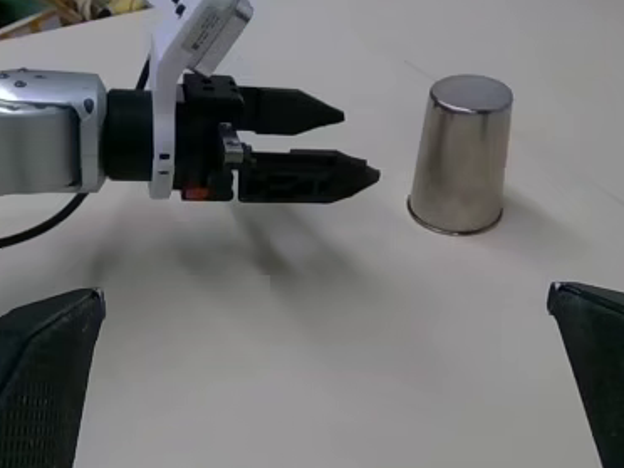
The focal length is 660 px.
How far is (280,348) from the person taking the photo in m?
0.332

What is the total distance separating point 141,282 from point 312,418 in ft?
0.428

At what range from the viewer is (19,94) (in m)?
0.298

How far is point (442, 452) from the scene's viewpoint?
287 mm

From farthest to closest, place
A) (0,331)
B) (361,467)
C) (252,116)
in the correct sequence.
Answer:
(252,116) → (361,467) → (0,331)

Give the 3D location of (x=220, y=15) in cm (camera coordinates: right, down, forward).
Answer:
(-4.1, -9.8, 29.6)

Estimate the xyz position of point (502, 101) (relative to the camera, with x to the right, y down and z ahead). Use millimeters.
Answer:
(103, -72, 372)

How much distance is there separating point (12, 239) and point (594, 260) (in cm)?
33.9

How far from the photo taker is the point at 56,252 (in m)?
0.386

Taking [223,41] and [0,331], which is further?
[223,41]

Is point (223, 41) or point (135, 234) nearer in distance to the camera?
point (223, 41)

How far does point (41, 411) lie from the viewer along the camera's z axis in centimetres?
7.3

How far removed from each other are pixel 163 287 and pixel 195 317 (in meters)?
0.031

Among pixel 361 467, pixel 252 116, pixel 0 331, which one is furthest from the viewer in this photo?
pixel 252 116

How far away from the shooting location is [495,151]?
386mm

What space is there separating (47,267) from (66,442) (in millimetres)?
318

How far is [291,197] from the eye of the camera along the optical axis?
340mm

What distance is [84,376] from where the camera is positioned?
0.305ft

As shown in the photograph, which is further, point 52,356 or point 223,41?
point 223,41

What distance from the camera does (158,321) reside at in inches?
13.53

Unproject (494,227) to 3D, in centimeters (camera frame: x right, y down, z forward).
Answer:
(11.0, -0.4, 41.1)

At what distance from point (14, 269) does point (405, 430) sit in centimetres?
23.9

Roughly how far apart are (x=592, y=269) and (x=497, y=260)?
0.052 meters
